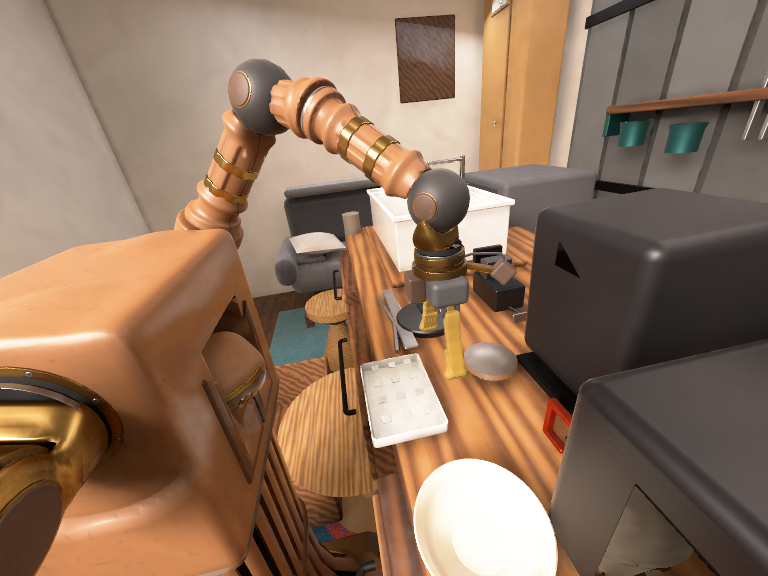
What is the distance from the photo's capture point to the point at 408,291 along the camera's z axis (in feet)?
1.298

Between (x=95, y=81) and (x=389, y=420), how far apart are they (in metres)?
3.237

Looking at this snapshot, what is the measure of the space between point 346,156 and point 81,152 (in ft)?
9.249

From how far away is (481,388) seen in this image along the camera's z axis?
27.01 inches

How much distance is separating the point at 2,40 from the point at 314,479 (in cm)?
286.4

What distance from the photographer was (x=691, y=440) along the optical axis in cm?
25.2

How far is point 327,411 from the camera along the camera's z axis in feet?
3.870

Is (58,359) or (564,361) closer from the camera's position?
(58,359)

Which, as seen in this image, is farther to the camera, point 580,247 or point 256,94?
point 580,247

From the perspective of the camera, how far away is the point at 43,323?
0.234 m

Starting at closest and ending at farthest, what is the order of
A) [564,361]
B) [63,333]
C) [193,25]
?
[63,333] < [564,361] < [193,25]

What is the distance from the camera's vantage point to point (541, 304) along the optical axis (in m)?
0.676

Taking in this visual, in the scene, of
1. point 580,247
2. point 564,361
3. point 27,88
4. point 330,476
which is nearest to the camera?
point 580,247

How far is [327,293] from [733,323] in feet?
6.104

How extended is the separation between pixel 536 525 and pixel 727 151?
1.787 m

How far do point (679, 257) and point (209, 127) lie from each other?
3045 millimetres

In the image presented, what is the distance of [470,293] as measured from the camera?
3.530ft

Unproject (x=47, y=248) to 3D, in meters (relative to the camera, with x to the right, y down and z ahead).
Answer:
(-1.943, -0.228, 1.765)

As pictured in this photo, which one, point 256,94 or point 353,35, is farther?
point 353,35

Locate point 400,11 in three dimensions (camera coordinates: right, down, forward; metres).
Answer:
(0.129, -2.168, 2.396)

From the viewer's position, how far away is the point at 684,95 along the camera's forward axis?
1.423m

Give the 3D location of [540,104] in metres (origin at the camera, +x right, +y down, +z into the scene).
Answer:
(1.123, -1.317, 2.193)

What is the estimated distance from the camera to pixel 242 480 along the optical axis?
38.8 cm
